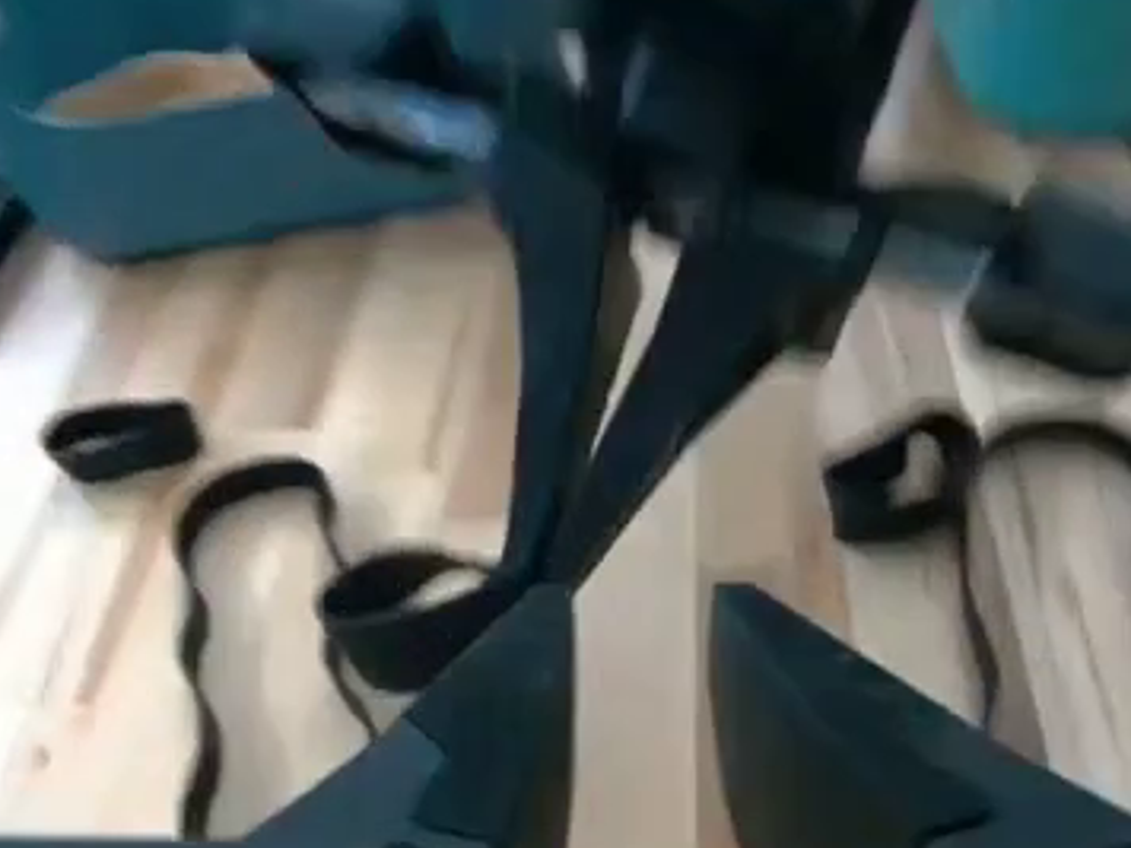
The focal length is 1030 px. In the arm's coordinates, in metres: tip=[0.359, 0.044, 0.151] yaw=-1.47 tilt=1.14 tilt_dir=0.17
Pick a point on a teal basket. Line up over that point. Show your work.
Teal basket: pixel (1107, 39)
Where the gripper would land: below the picture
Error right in the picture ≈ 0.182 m
Error up in the picture ≈ 0.318 m
Picture right, in the arm's axes = (cos(yaw), sin(yaw)) = (cos(-1.47), sin(-1.47)) = (0.101, -0.995)
Picture up, in the arm's axes = (-sin(yaw), cos(yaw)) = (0.995, 0.101)
Move = error right · picture right + error up · picture up = 0.182 · (0.101, -0.995) + 0.318 · (0.995, 0.101) = (0.335, -0.149) m
New position = tip + move = (0.359, 0.044) + (0.335, -0.149) = (0.694, -0.105) m
Length of the move = √(0.335² + (-0.149)²) = 0.367 m
Lined up already (within 0.02 m)? 0.367 ≥ 0.02, so no
